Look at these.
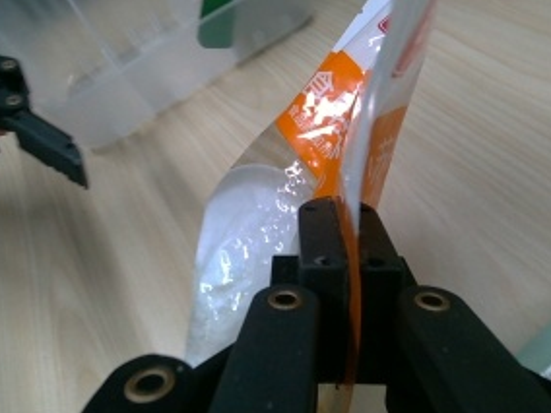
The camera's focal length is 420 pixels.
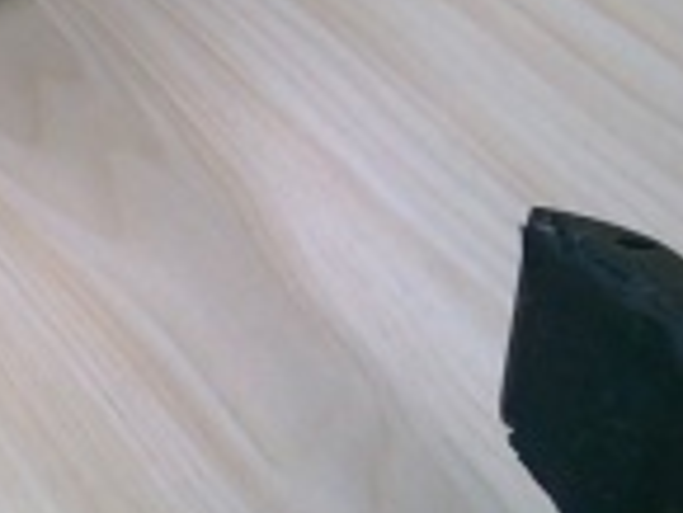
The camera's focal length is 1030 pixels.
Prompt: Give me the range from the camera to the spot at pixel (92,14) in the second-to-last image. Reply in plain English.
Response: The spot at pixel (92,14) in the second-to-last image has a depth from the camera of 37.5 cm.

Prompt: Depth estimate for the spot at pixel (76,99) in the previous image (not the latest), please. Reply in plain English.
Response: Measured from the camera, the spot at pixel (76,99) in the previous image (not the latest) is 28.0 cm away.

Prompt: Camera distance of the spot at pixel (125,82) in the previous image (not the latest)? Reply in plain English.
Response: The distance from the camera to the spot at pixel (125,82) in the previous image (not the latest) is 29.0 cm.

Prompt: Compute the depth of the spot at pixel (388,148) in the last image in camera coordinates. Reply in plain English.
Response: Seen from the camera, the spot at pixel (388,148) in the last image lies at a depth of 26.0 cm.

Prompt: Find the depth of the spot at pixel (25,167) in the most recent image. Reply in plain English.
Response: The picture puts the spot at pixel (25,167) in the most recent image at a depth of 26.6 cm.

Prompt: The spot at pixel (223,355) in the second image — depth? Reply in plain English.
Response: The distance between the lens and the spot at pixel (223,355) in the second image is 23.5 cm.

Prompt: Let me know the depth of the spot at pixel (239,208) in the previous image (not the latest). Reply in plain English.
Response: The depth of the spot at pixel (239,208) in the previous image (not the latest) is 16.3 cm.

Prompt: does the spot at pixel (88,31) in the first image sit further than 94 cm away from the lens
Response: no

